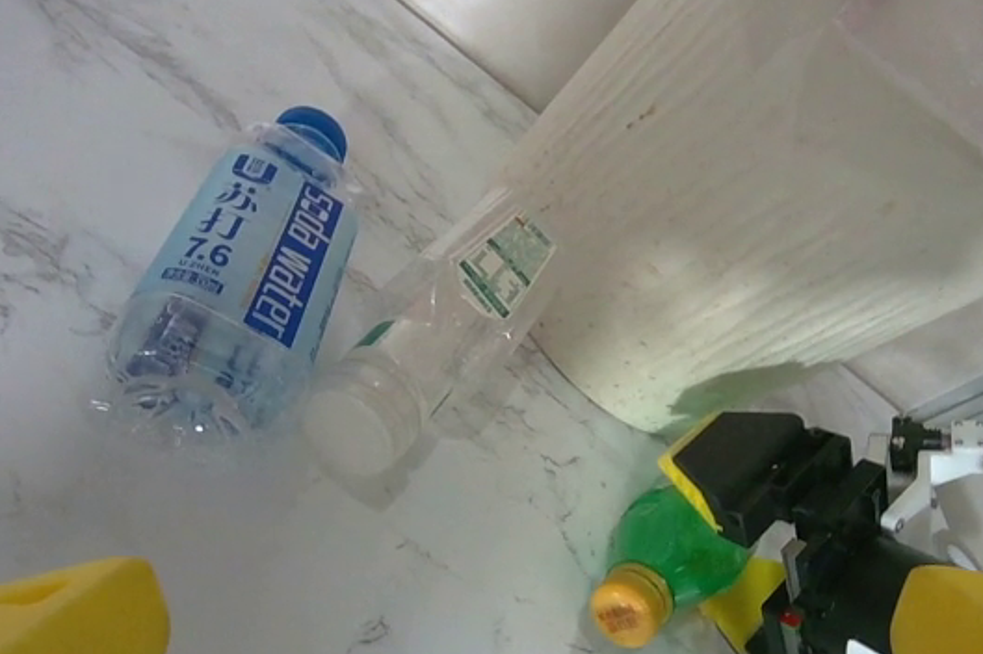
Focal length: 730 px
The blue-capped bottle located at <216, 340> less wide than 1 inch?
No
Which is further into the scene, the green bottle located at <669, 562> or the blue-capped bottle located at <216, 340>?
The more distant is the green bottle.
